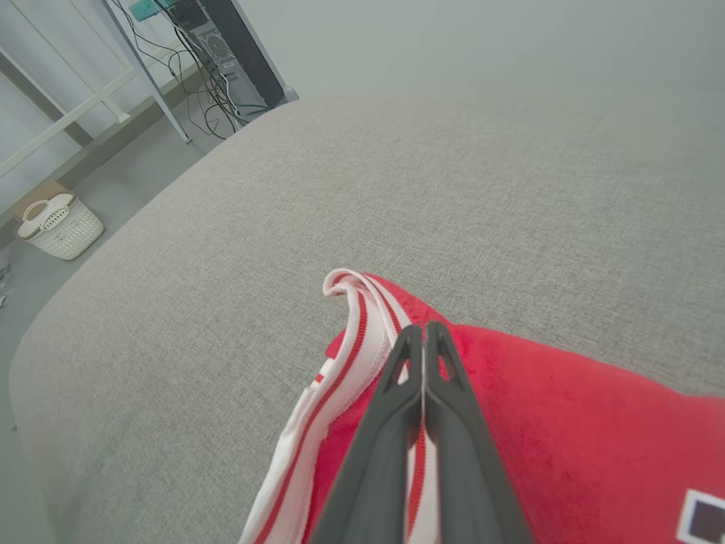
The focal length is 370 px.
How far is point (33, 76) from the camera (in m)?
1.48
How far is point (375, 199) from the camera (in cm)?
26.9
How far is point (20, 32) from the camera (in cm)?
139.8
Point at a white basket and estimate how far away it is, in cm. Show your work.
Location: (60, 224)
Edges: (36, 246), (83, 202)
Span in the image = sqrt((83 - 36)**2 + (246 - 202)**2) = 64 px
Real span ~ 21.6 cm
Depth = focal length * real span / span in the image = 370 * 21.6 / 64 = 124.9 cm
